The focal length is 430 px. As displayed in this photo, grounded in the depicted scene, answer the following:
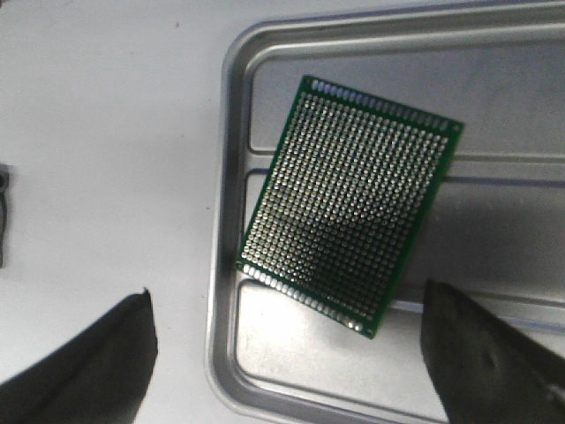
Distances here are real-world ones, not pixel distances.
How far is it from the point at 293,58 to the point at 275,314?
10.0cm

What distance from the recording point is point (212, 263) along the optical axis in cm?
17.6

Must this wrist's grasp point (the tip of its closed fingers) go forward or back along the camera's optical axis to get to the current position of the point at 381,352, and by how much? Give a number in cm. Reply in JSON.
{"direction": "forward", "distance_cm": 3.9}

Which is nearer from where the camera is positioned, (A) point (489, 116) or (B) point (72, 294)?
(A) point (489, 116)

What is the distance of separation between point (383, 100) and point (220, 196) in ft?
0.24

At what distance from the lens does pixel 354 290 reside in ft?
0.52

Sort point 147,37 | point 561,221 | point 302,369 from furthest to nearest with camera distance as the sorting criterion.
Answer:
point 147,37
point 302,369
point 561,221

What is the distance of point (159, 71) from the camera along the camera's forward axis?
7.71 inches

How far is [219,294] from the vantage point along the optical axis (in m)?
0.18

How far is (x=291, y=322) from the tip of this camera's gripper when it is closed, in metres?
0.05

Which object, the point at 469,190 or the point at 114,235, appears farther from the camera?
the point at 114,235

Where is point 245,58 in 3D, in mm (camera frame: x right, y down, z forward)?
(-13, -57, 173)

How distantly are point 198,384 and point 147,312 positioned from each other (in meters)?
0.09

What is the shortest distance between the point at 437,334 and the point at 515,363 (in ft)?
0.10

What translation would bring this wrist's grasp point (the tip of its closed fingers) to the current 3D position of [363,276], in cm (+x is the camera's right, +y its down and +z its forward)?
(2.7, -0.5, 4.1)

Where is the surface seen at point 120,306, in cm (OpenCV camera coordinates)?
(-3.8, 2.5, 10.4)

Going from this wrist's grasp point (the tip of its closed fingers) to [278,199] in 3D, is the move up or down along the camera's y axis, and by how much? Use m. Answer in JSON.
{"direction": "up", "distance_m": 0.033}

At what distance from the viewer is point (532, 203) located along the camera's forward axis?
0.458 ft

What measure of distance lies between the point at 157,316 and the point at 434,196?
12.8 centimetres

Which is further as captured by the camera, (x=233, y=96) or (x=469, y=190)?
(x=233, y=96)

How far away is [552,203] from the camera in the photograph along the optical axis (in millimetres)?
138

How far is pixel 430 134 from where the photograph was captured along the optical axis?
5.91 inches

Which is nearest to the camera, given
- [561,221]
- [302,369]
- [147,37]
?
[561,221]

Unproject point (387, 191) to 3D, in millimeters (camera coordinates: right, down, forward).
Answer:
(38, -4, 155)

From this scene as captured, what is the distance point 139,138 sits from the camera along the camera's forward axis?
199 millimetres

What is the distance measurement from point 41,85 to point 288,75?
134 millimetres

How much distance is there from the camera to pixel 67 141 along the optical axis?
215 millimetres
